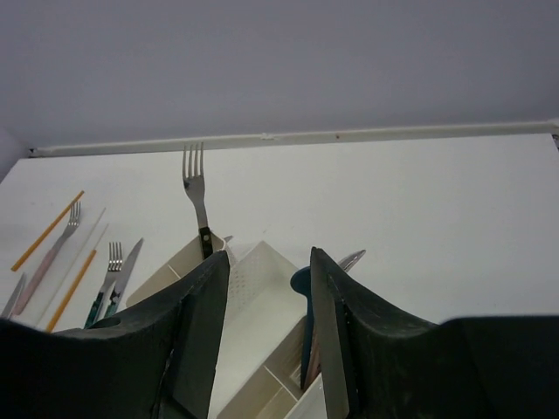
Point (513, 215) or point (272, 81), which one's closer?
point (513, 215)
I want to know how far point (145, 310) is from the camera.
8.3 cm
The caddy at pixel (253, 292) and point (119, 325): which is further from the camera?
the caddy at pixel (253, 292)
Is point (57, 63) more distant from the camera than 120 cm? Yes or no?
no
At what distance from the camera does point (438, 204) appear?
51.7 cm
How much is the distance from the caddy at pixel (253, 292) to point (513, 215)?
38.1 cm
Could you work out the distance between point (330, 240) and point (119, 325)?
46.0 cm
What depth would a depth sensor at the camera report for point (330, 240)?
51.8 cm
